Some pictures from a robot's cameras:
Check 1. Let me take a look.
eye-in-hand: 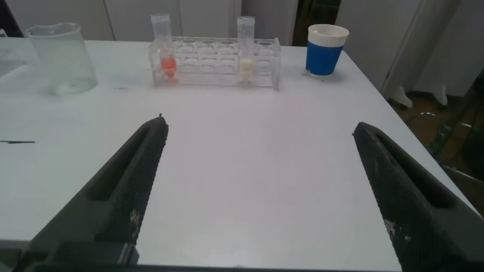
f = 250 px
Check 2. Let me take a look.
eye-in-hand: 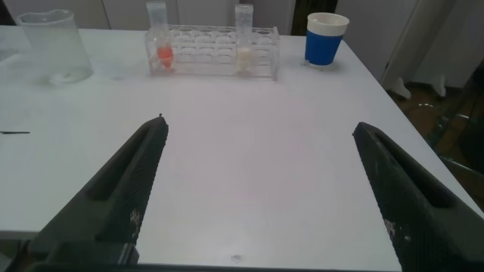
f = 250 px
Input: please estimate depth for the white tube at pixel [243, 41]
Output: ~440 millimeters
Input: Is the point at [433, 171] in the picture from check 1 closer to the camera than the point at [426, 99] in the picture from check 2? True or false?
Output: true
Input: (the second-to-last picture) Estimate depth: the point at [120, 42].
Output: ~641 millimeters
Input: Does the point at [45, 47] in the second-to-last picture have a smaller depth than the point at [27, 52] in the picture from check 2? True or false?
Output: true
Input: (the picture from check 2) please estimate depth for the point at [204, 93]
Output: ~420 millimeters
